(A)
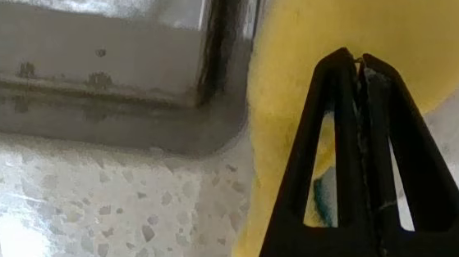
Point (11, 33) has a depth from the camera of 15.4 centimeters.
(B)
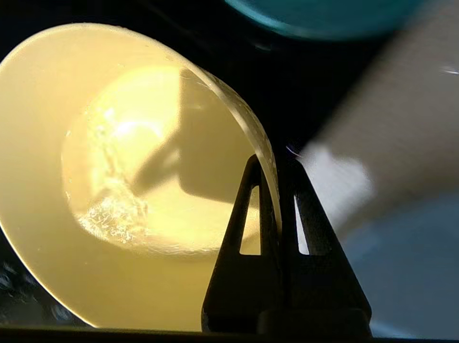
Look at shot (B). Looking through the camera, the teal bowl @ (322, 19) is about 15.0 centimeters away.
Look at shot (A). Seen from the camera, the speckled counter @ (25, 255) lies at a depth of 14.5 centimeters.
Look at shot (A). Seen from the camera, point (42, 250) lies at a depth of 14.5 centimeters.
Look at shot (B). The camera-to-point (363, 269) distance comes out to 18.4 centimeters.
